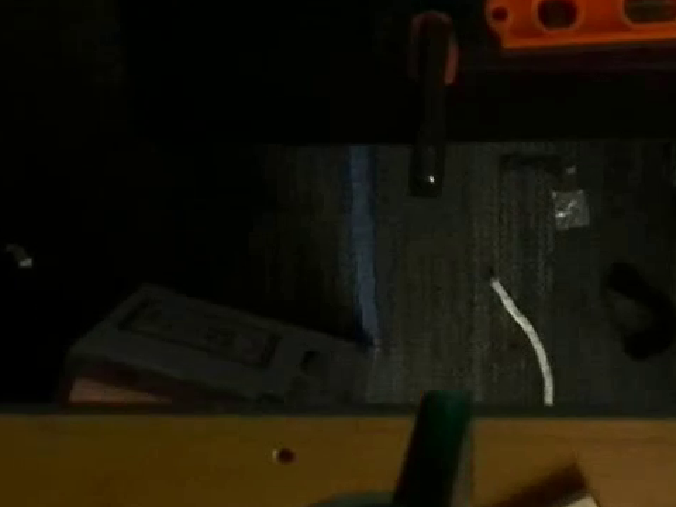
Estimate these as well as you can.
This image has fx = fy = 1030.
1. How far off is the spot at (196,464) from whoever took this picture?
Approx. 59 cm
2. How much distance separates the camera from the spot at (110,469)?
Approx. 60 cm
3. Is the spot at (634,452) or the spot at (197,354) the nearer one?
The spot at (634,452)
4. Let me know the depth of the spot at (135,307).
Approx. 138 cm
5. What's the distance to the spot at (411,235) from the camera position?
Approx. 145 cm
